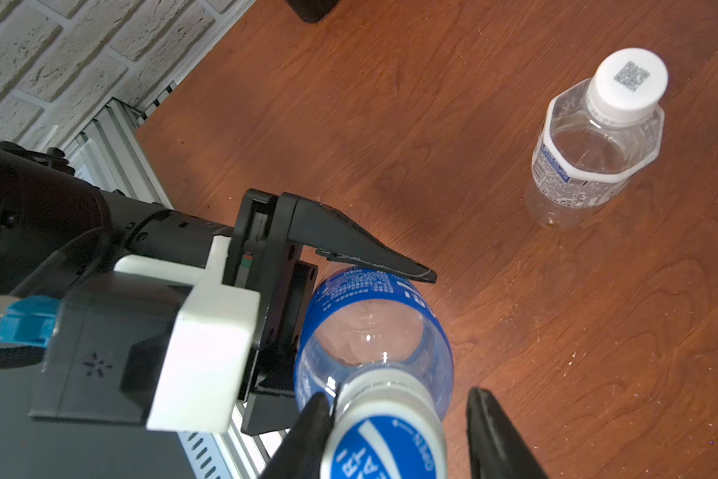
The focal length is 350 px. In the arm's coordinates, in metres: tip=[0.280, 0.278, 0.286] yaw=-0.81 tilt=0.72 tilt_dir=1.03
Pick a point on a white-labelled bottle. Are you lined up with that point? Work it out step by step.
White-labelled bottle: at (593, 166)
Where the gripper would land if lowered vertically: (406, 413)
Gap right in the picture ≈ 0.083 m
Gap up in the picture ≈ 0.098 m
Picture right, in the arm's axes = (cos(yaw), sin(yaw)) = (cos(-0.81), sin(-0.81)) = (0.689, -0.724)
Picture up, in the arm's axes = (-sin(yaw), cos(yaw)) = (0.724, 0.689)
Move = gap right · picture right + gap up · picture up = 0.083 · (0.689, -0.724) + 0.098 · (0.724, 0.689) = (0.128, 0.007) m
Goal = tip + move = (0.280, 0.278) + (0.128, 0.007) = (0.408, 0.285) m
Distance to move = √(0.128² + 0.007²) = 0.128 m
Lined up (within 0.02 m)? 0.128 ≥ 0.02, so no
